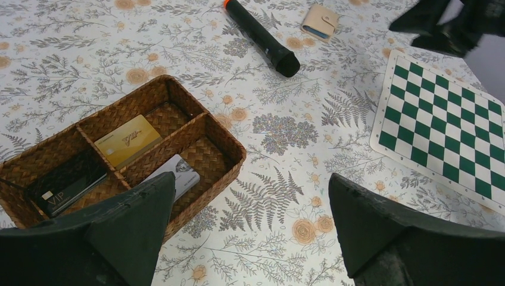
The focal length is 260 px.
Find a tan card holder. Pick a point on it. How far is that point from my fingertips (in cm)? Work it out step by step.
Where the fingertips would meet: pixel (249, 178), depth ~ 14.9 cm
Tan card holder: pixel (320, 24), depth ~ 62.9 cm
Ahead = object depth - fingertip depth = 62.9 - 14.9 = 48.0 cm
Right of the fingertips ~ 16.6 cm
Down from the fingertips ~ -31.9 cm
Straight-line distance = sqrt(ahead**2 + right**2 + down**2) = sqrt(48.0**2 + 16.6**2 + (-31.9)**2) = 60.0 cm
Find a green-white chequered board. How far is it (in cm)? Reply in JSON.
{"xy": [437, 131], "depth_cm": 57.3}
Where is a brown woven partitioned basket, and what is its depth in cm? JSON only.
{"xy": [197, 138], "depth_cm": 43.8}
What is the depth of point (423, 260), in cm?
6.5
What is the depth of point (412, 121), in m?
0.572
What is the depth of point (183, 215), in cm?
32.8
